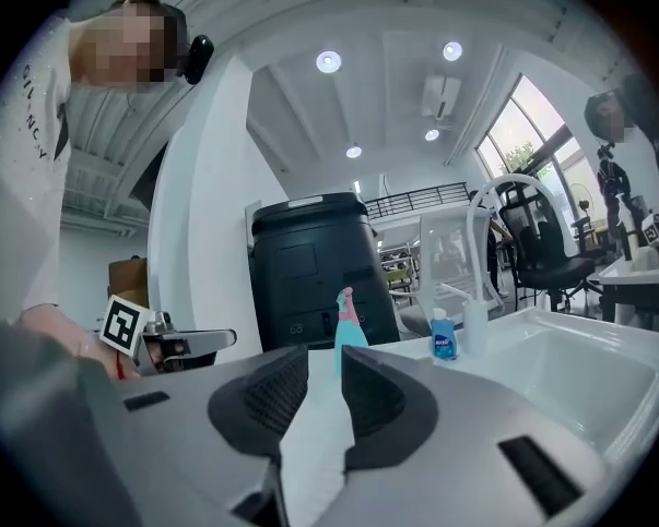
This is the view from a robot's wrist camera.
Checking: how far is point (372, 146) from my camera right now? A rough figure will do.
=> About 498 cm.
Which is closer to where the photo was taken from, point (320, 354) or point (390, 219)?
=> Point (320, 354).
If I'm looking through this camera, how far away is point (246, 327)? A rough figure will do.
=> About 49 cm.
What's the depth of point (421, 357) in this frame? A rough figure will do.
=> About 32 cm.
